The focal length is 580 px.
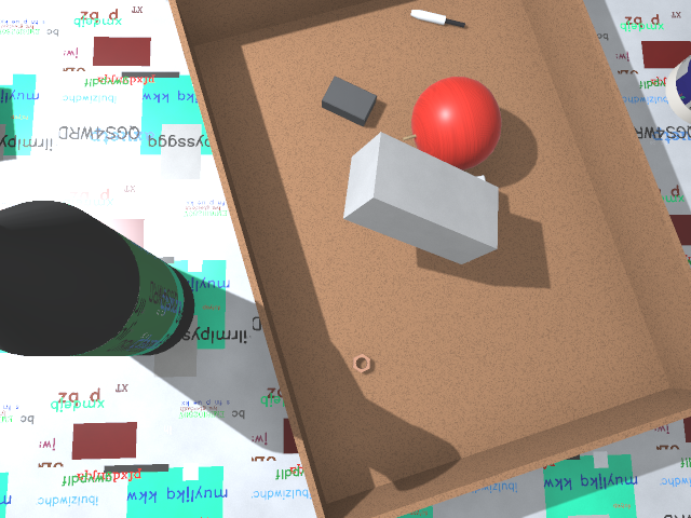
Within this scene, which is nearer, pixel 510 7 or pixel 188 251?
pixel 188 251

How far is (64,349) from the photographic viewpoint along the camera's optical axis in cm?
27.5

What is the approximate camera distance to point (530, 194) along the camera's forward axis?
49.3cm

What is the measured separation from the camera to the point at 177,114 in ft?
1.61

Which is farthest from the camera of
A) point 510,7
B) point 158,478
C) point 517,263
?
point 510,7

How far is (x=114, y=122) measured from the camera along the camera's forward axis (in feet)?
1.60

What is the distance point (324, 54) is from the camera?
504mm

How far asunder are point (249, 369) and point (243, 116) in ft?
0.69

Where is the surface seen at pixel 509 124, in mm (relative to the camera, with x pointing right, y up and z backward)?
(141, 116, -503)

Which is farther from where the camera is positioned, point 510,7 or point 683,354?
point 510,7

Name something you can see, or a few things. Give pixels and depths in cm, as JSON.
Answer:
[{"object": "bottle", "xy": [38, 276], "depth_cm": 24.0}, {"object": "block", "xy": [421, 201], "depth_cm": 38.2}]

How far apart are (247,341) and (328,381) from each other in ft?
0.23

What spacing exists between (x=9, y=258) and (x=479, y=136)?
12.65 inches

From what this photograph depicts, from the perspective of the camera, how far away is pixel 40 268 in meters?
0.24

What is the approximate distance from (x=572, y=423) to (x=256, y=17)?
1.364ft

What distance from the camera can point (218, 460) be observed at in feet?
1.47

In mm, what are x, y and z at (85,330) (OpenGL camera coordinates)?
(-122, -34, -274)

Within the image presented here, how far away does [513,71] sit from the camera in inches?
20.11
